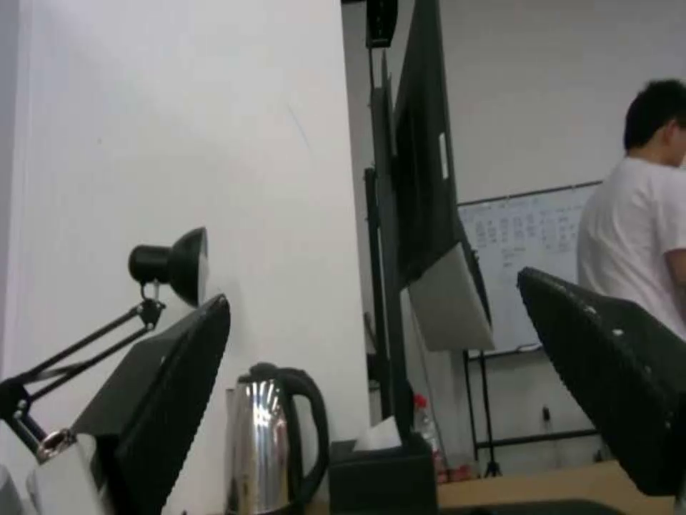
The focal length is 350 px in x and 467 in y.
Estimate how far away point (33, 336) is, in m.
0.81
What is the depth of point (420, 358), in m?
2.69
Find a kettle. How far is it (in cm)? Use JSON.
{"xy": [268, 483], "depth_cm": 66.6}
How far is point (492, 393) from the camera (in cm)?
260.5
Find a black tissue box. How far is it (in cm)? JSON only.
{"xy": [389, 481], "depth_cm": 67.8}
